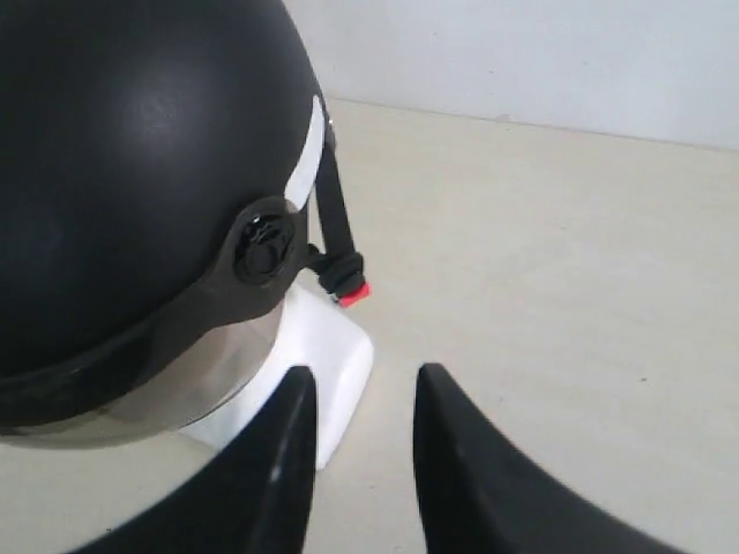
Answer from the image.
What depth does the camera see the surface at (290, 45) at?
Options: 21.4in | 10.4in | 7.3in | 15.0in
10.4in
How far away does the surface at (441, 323) sit from the point where this was shot?
Options: 21.7in | 10.3in
21.7in
The surface at (610, 506) is how far from the camera?
Options: 35.0in | 16.7in | 8.0in
16.7in
If you stretched a string from the surface at (710, 283) straight to the surface at (505, 433), how long would it be?
Options: 9.8in | 1.3in | 2.6in | 5.1in
9.8in
How far away does the surface at (398, 479) sit from the point where this was shot?
Options: 69.7in | 18.1in | 9.2in | 35.5in
18.1in
What's the z-distance of the surface at (710, 283) from the camera?
Options: 21.2in | 11.8in
21.2in
Can you tell how far the surface at (505, 433) is from the camera?
Options: 18.5in | 10.1in | 62.9in | 34.2in
18.5in
How far does the surface at (290, 45) sit from the surface at (441, 323)?
Options: 13.7in | 23.7in
13.7in
